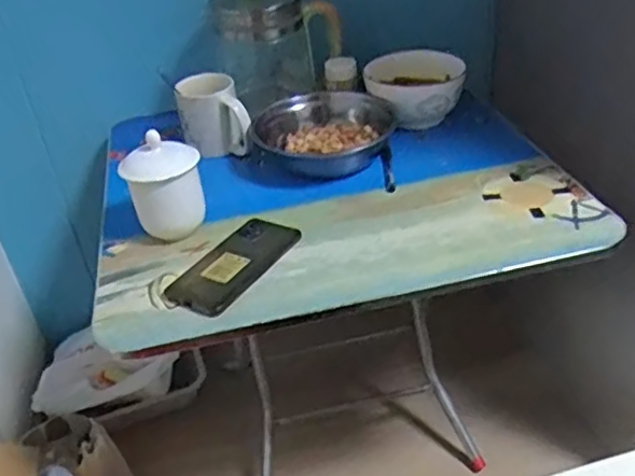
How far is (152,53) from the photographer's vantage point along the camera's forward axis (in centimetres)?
99.2

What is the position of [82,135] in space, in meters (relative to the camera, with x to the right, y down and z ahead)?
(-0.366, -0.160, 1.026)

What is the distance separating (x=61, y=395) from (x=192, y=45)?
1.917 feet

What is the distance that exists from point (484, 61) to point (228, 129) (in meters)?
0.495

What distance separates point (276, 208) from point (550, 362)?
19.98 inches

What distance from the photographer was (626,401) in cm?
96.4

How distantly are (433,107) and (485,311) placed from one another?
1.142 feet

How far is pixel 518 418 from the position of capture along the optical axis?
3.400ft

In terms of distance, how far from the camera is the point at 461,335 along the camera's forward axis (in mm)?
1070

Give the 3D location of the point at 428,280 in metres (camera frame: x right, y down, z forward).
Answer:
(0.116, 0.044, 0.686)

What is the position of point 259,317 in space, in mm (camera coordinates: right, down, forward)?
(-58, 79, 657)

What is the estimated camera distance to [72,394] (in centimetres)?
103.6

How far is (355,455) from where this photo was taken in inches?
41.64

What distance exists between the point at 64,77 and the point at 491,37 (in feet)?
2.260

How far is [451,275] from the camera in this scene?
69.0cm

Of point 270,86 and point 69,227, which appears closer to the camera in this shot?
point 270,86

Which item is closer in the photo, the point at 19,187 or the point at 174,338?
the point at 174,338

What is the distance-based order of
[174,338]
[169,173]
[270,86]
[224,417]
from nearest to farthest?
[174,338], [169,173], [270,86], [224,417]

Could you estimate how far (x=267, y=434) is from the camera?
1.073 meters

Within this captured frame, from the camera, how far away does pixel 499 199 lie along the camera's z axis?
795mm

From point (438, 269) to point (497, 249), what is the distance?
0.077m

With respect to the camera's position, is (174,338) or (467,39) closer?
(174,338)

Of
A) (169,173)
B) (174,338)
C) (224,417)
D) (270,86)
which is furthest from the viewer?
(224,417)
